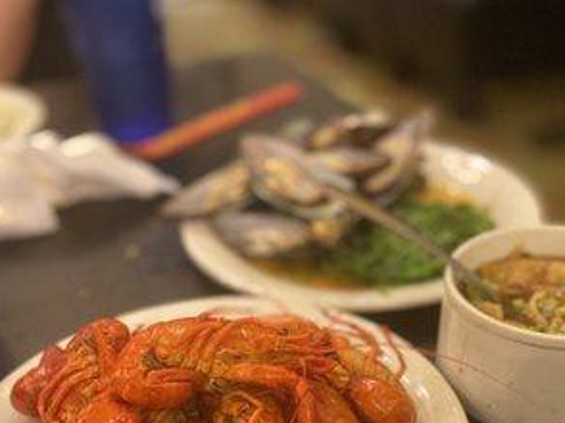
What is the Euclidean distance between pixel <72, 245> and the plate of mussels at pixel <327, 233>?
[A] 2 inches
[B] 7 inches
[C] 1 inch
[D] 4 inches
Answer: B
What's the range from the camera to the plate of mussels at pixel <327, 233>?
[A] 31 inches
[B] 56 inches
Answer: A
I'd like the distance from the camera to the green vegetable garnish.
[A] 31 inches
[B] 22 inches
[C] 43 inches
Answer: A
